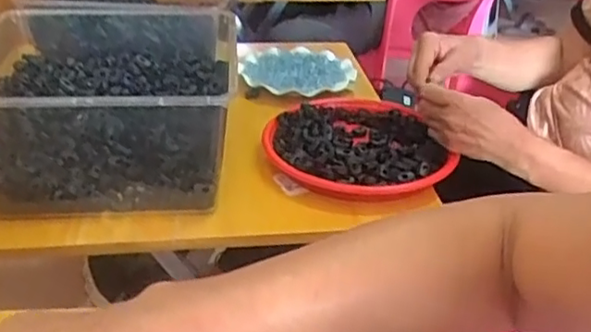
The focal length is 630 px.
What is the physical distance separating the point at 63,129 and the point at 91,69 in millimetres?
108

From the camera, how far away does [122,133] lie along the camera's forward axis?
0.751 metres

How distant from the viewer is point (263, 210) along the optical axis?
0.686 metres

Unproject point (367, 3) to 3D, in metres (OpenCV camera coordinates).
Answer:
(0.183, -0.413, 1.595)

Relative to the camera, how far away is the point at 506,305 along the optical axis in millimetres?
358

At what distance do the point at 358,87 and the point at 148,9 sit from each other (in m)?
0.326

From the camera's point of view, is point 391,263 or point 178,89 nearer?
point 391,263

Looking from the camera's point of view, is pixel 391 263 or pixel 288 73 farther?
pixel 288 73

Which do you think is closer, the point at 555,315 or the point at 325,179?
the point at 555,315

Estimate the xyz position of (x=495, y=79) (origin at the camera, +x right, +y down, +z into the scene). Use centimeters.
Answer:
(29.1, -12.5, 91.2)

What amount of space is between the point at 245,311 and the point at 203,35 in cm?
69.5

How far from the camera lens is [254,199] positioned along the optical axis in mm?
695

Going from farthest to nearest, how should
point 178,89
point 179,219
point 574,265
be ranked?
1. point 178,89
2. point 179,219
3. point 574,265

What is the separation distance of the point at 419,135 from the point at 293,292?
20.85 inches

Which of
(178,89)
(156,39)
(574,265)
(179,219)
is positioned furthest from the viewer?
(156,39)

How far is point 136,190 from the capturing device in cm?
69.4

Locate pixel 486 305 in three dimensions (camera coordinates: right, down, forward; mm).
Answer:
(109, 79, 355)

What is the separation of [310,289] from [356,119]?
0.567m

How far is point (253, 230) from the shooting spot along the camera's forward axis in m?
0.661

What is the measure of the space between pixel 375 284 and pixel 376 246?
22 millimetres

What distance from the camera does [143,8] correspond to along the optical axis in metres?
0.906

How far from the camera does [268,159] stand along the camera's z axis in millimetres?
746

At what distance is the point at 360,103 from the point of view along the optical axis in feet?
2.913
